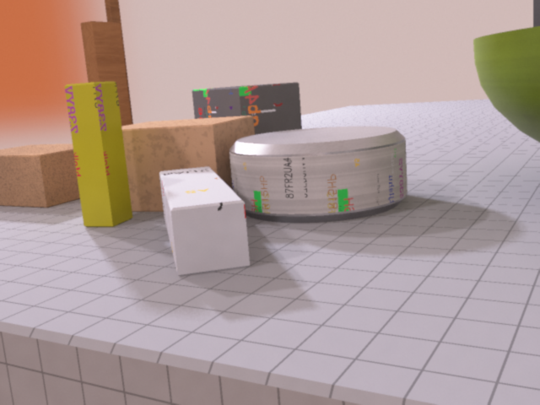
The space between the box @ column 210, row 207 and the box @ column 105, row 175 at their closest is 2 cm.
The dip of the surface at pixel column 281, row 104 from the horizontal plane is 90 degrees.
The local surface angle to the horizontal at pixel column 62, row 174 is 90 degrees.
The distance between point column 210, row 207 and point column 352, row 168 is 8 cm.
